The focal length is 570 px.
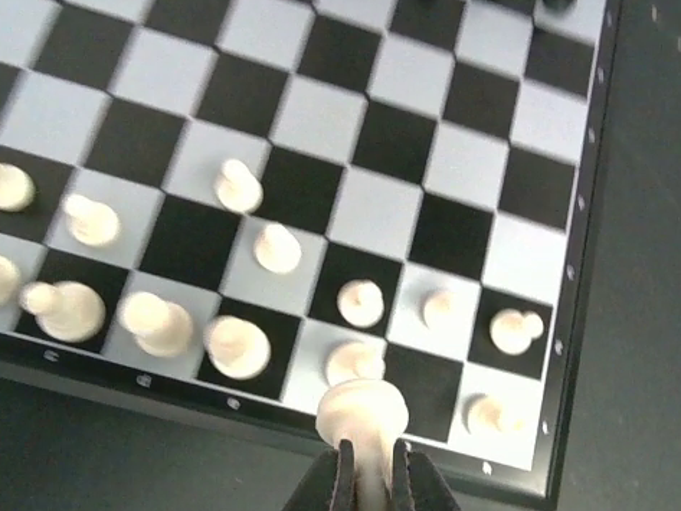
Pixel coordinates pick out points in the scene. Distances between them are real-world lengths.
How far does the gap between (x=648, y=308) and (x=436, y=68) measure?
0.141 meters

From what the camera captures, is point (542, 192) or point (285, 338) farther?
point (542, 192)

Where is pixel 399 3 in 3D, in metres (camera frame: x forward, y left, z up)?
(0.249, -0.026, 0.110)

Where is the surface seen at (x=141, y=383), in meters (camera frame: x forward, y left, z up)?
(0.195, 0.068, -0.044)

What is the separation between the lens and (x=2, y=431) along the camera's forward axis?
201 mm

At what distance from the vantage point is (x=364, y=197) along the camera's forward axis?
0.223 m

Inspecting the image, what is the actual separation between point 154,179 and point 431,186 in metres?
0.106

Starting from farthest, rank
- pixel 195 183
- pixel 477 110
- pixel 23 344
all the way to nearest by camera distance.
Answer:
pixel 477 110 → pixel 195 183 → pixel 23 344

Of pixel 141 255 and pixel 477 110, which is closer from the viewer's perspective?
pixel 141 255

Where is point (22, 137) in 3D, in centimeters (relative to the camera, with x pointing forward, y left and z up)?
(21.4, 11.6, 4.3)

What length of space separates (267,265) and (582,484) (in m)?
0.154

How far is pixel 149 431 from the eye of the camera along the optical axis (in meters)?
0.206

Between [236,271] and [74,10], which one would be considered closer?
[236,271]

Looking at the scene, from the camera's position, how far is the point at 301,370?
203 millimetres

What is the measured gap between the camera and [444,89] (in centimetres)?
24.1

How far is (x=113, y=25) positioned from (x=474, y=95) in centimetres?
14.9

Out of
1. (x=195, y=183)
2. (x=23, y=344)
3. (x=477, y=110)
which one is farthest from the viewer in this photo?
(x=477, y=110)

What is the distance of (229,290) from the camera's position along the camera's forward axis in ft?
0.680

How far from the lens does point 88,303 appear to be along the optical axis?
0.633 ft

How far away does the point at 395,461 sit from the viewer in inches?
3.23

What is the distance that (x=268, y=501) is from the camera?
0.671 feet

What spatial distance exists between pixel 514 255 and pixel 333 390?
129mm

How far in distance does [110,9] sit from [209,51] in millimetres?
42
